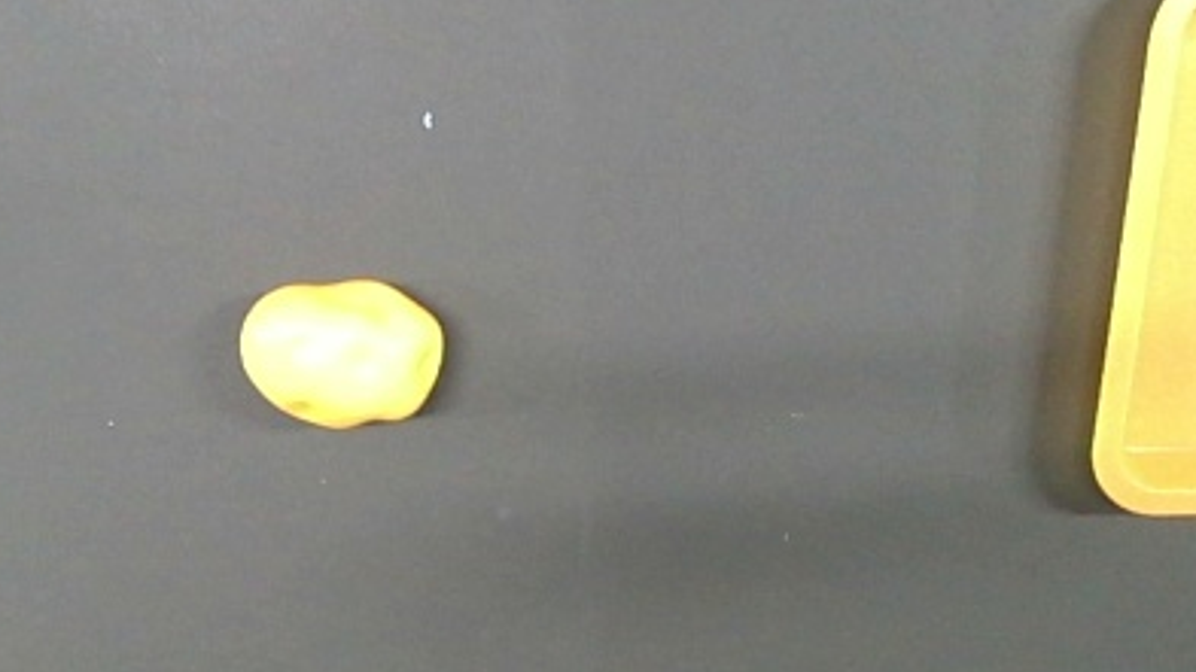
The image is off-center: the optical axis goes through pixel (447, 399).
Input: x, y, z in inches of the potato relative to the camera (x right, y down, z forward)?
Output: (-1.9, -0.8, 20.8)
